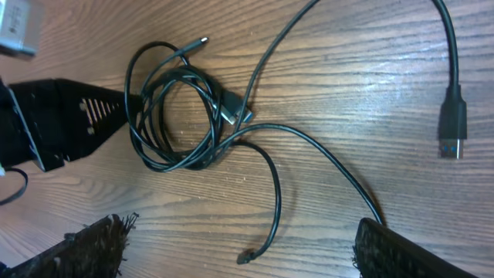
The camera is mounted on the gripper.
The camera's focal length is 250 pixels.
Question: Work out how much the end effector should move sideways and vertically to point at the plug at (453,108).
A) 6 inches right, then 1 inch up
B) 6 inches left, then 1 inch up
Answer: A

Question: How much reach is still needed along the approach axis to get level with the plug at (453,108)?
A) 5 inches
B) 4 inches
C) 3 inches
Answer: B

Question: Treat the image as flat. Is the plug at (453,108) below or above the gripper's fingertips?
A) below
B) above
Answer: B

